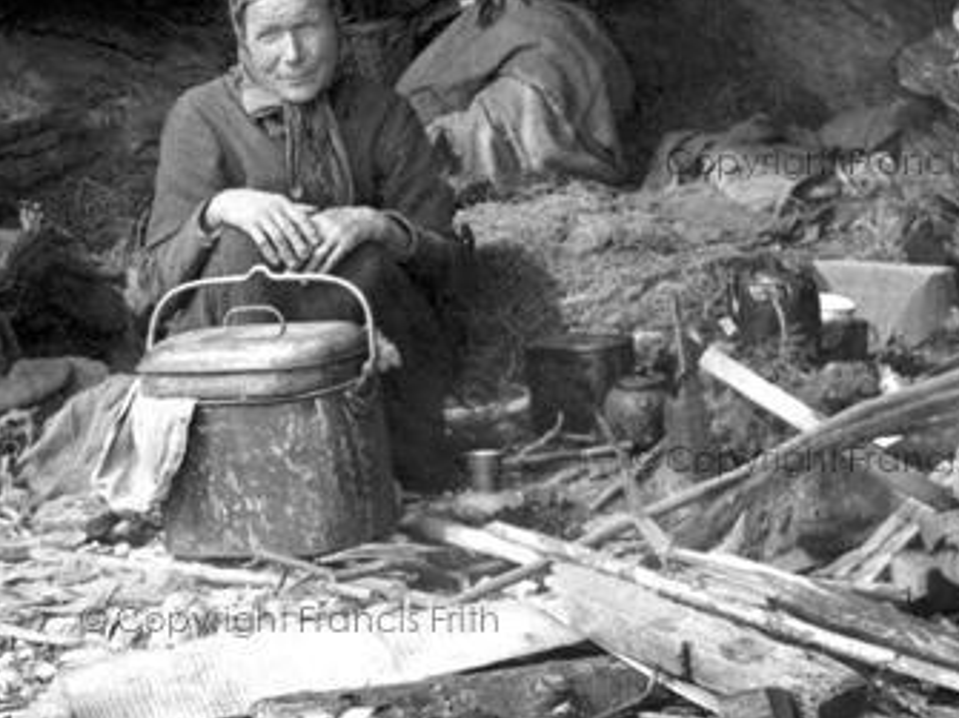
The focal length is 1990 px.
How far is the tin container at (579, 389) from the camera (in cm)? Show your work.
Opposite edges: (523, 363), (634, 363)
Physical size ~ 31.3 cm
Size in the image = 634 - 523 = 111 px
Distance from the camera = focal length * physical size / size in the image = 1990 * 31.3 / 111 = 561.1 cm
